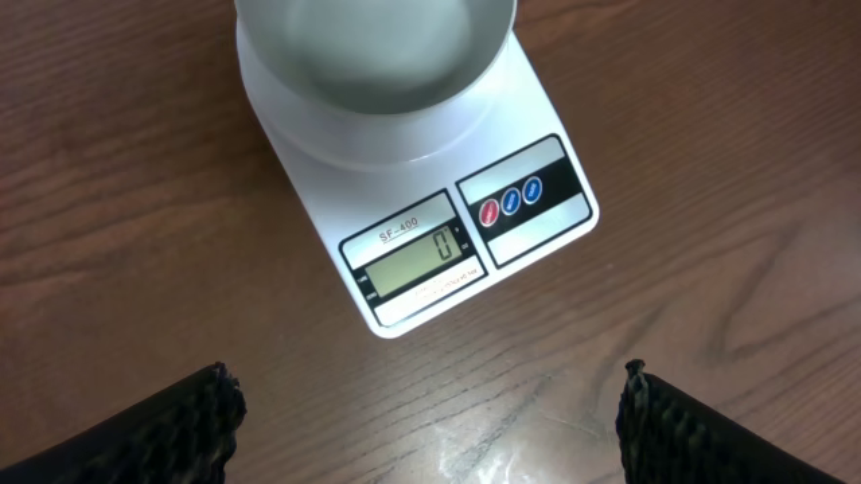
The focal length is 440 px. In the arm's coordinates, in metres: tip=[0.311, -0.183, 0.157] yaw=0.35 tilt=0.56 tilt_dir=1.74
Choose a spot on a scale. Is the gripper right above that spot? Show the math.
Scale: at (444, 190)
Spot straight below the gripper: (401, 327)
Error right in the image: about 0.023 m
Error up in the image: about 0.077 m
Image right, in the arm's axes = (cos(yaw), sin(yaw)) = (cos(0.35), sin(0.35)) = (0.939, 0.343)
Image up, in the arm's axes = (-sin(yaw), cos(yaw)) = (-0.343, 0.939)
Move = error right * image right + error up * image up = 0.023 * (0.939, 0.343) + 0.077 * (-0.343, 0.939) = (-0.005, 0.080) m
Goal = tip + move = (0.311, -0.183) + (-0.005, 0.080) = (0.306, -0.103) m
Length of the move = sqrt((-0.005)^2 + 0.080^2) = 0.080 m
Lined up (within 0.02 m)? 0.080 >= 0.02, so no
